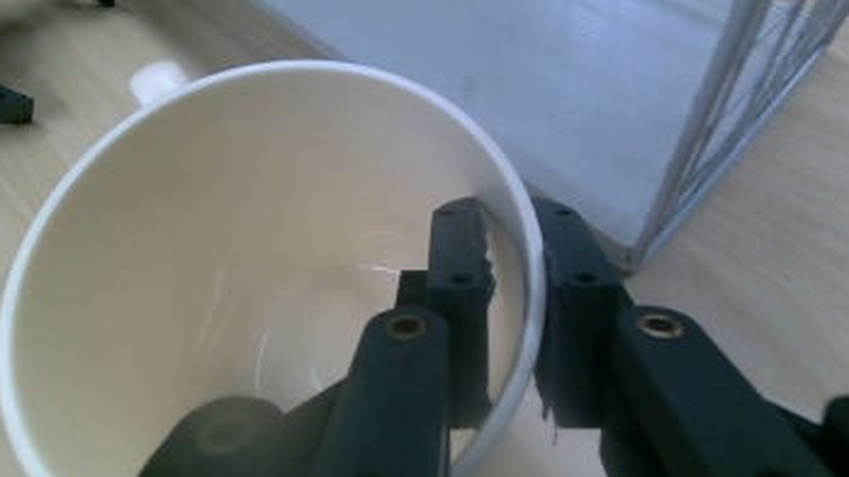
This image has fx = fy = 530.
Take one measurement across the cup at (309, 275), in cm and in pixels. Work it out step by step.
Actual span ≈ 8.9 cm
Edge pixels: (6, 289), (541, 266)
Apparent span = sqrt((541 - 6)^2 + (289 - 266)^2) = 535 px
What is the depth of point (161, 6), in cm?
31.4
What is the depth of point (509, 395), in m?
0.078
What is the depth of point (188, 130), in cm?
12.0
